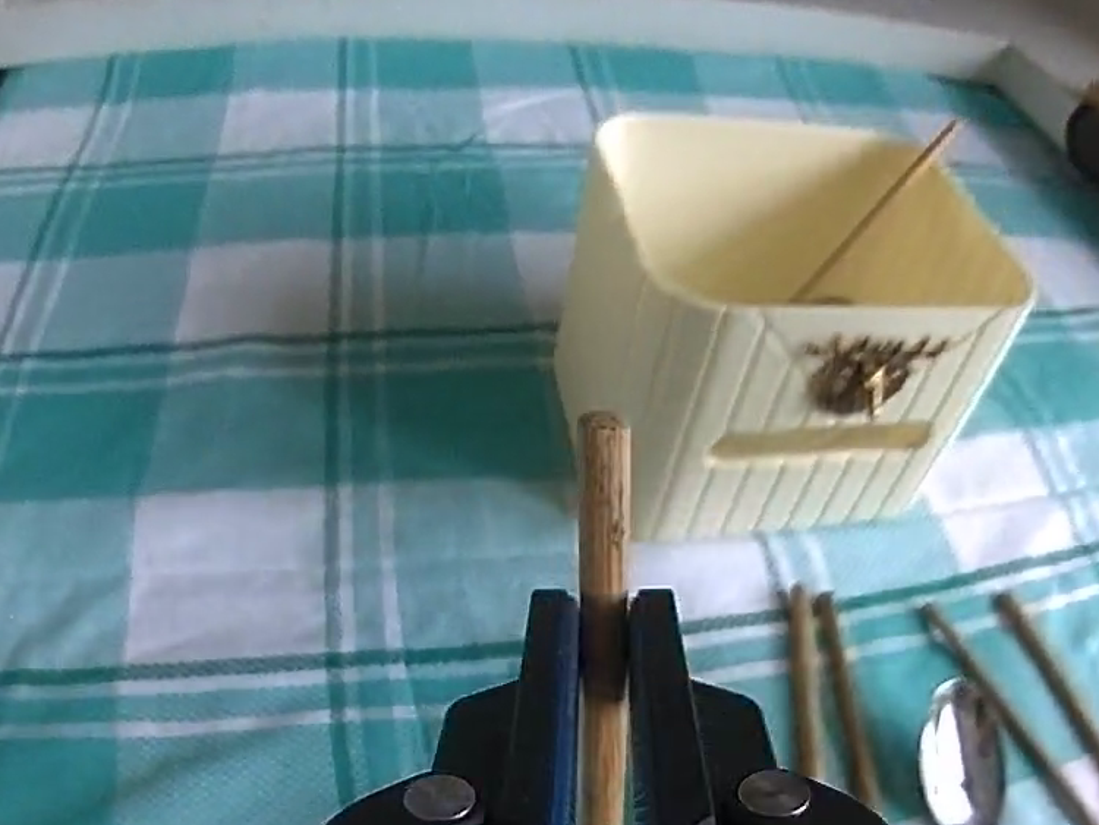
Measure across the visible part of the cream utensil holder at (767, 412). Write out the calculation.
True size ~ 17.9 cm
Edges: (779, 529), (809, 126)
Size in pixels = sqrt((809 - 779)**2 + (529 - 126)**2) = 404 px
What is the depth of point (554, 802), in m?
0.076
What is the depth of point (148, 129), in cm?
53.7
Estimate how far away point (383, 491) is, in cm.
36.6
